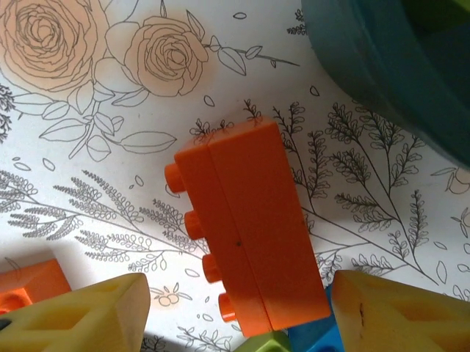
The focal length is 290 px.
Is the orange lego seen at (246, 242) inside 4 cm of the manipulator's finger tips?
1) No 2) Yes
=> 2) Yes
